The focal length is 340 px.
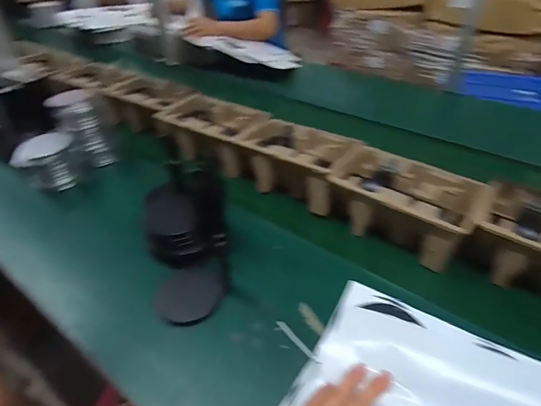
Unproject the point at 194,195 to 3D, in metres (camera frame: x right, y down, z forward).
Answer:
(-0.121, -0.013, 0.544)

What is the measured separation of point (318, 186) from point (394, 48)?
5.426 feet

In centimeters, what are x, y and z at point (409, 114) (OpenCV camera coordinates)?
(70.7, -45.0, 175.5)

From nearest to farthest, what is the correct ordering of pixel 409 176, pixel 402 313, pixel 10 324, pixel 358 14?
pixel 402 313, pixel 409 176, pixel 10 324, pixel 358 14

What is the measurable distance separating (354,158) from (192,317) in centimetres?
38.5

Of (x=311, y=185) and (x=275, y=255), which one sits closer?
(x=275, y=255)

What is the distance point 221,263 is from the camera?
1.763ft

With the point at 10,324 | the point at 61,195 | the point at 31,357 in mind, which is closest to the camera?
the point at 61,195

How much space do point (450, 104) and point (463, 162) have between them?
278mm

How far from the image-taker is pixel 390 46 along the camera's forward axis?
191.3 centimetres

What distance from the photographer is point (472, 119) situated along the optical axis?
60.66 inches

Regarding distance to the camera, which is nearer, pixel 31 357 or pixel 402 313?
pixel 402 313

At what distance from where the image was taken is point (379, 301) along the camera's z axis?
15.78 inches

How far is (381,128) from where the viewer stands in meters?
1.866

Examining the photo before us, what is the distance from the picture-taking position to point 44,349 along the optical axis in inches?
47.20

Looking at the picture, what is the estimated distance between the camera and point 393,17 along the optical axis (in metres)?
1.829

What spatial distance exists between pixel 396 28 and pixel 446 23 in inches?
9.57

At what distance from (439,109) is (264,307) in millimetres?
1526

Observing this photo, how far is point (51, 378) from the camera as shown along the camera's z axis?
1.226 m

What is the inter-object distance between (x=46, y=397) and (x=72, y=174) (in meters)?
0.926

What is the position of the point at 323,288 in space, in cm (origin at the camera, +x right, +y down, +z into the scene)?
(8.0, 13.0, 52.0)

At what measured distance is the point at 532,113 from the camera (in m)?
1.330
